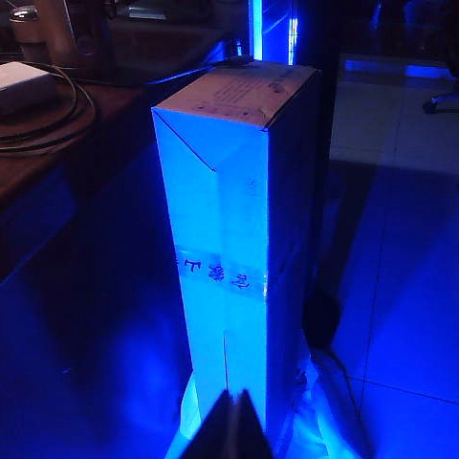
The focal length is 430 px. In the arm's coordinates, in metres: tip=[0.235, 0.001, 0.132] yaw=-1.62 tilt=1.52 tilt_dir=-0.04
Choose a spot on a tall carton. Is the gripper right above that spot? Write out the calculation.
Tall carton: pixel (236, 220)
Going straight down, the gripper lands: below the picture
Offset right in the picture ≈ -0.040 m
Offset up in the picture ≈ 0.305 m
Picture right, in the arm's axes = (cos(yaw), sin(yaw)) = (cos(-1.62), sin(-1.62)) = (-0.049, -0.999)
Picture up, in the arm's axes = (-sin(yaw), cos(yaw)) = (0.999, -0.049)
Move = offset right × picture right + offset up × picture up = -0.040 × (-0.049, -0.999) + 0.305 × (0.999, -0.049) = (0.307, 0.025) m
Goal = tip + move = (0.235, 0.001) + (0.307, 0.025) = (0.542, 0.026) m
Distance to move = √(0.307² + 0.025²) = 0.308 m
Lined up (within 0.02 m)? 0.308 ≥ 0.02, so no
